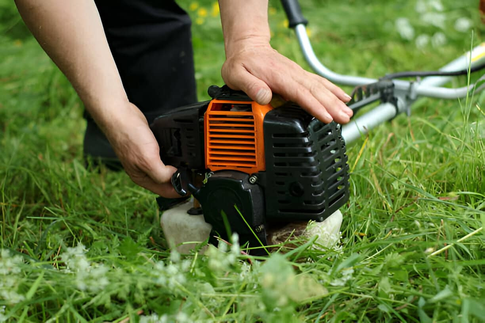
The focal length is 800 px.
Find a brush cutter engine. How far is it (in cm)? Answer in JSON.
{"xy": [253, 164], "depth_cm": 93.8}
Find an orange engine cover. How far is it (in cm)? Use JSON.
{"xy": [235, 136], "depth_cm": 93.4}
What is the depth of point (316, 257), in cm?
93.3
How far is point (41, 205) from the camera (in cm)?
118.8
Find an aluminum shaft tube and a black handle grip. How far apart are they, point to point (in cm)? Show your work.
Aluminum shaft tube: at (367, 122), depth ≈ 123.7 cm
Black handle grip: at (184, 183), depth ≈ 100.2 cm
Gap in the image plane ≈ 28.1 cm
Depth gap = 123.7 - 100.2 = 23.5 cm
Straight-line distance = √(gap in the image plane² + depth gap²) = √(28.1² + 23.5²) = 36.6 cm
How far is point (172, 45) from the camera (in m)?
1.39
